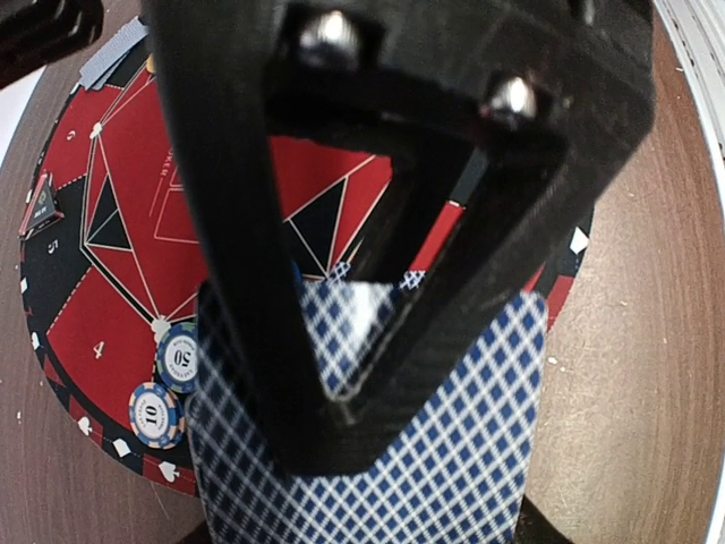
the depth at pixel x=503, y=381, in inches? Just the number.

2.4

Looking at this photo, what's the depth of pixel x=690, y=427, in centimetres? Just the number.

15.2

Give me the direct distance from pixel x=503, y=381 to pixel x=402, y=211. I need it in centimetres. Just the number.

4.4

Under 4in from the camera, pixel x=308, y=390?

yes

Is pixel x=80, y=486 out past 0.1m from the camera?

yes

